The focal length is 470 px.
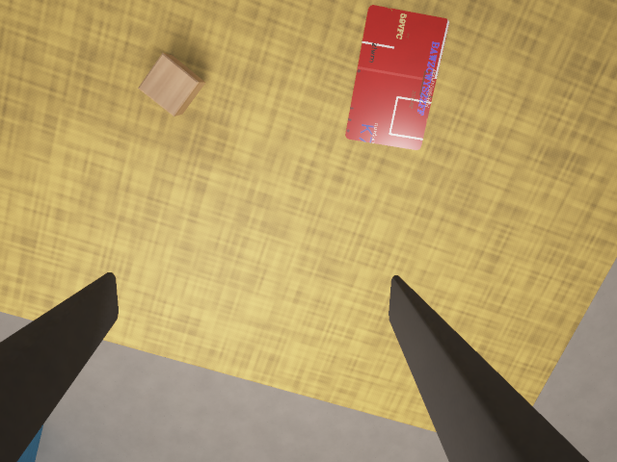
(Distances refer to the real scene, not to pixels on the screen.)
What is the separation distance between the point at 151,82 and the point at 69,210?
0.380 feet

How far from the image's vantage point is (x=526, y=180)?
1.115 ft

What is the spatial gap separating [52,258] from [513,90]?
0.347m

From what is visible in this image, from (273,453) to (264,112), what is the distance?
55.34 inches

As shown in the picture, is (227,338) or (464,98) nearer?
(464,98)

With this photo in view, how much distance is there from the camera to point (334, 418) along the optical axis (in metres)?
1.454

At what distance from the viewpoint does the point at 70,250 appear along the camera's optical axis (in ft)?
1.123

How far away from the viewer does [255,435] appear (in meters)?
1.462

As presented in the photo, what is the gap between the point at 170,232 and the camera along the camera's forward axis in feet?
1.119

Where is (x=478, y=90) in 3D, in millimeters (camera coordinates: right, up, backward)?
(116, 95, -320)

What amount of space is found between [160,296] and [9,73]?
0.180 m

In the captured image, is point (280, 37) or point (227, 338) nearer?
point (280, 37)

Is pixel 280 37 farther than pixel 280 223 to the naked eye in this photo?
No

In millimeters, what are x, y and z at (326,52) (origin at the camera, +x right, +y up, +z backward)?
(12, 117, -310)

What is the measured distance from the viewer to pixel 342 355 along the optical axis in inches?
14.80

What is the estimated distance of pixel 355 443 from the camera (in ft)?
4.869

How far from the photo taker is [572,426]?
1.497 metres
